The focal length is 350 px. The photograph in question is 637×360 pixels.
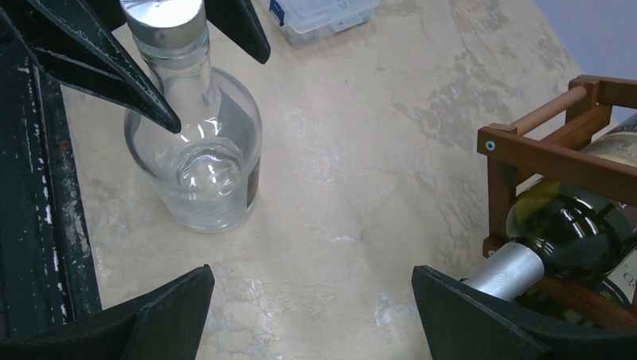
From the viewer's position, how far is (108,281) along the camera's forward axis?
311mm

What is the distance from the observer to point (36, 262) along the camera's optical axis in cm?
30.3

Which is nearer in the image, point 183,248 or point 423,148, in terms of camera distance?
point 183,248

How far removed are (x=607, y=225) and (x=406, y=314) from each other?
194 millimetres

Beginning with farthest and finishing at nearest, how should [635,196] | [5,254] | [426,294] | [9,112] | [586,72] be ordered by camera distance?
[586,72] → [9,112] → [5,254] → [635,196] → [426,294]

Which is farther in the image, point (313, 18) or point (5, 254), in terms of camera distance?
point (313, 18)

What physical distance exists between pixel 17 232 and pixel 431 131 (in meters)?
0.451

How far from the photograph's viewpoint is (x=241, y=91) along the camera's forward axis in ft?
0.793

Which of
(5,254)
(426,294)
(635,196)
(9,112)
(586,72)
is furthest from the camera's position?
(586,72)

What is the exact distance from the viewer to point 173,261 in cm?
32.8

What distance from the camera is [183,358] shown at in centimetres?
11.0

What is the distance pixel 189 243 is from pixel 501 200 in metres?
0.283

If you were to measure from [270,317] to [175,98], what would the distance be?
0.741 ft

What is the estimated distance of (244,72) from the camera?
0.423 metres

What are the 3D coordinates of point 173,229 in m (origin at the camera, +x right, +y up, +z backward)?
(-0.142, -0.049, -0.339)

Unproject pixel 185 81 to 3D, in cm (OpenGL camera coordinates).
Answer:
(-6.5, 4.8, -17.2)

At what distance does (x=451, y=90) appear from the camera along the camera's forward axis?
47.5 cm

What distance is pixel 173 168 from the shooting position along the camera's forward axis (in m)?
0.223

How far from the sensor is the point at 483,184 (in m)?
0.427

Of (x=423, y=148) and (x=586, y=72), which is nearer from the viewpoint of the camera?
(x=423, y=148)

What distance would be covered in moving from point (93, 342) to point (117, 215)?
309 millimetres

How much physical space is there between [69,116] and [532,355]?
0.436 meters

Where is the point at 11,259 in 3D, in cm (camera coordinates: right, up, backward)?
(-27.0, -7.0, -29.9)
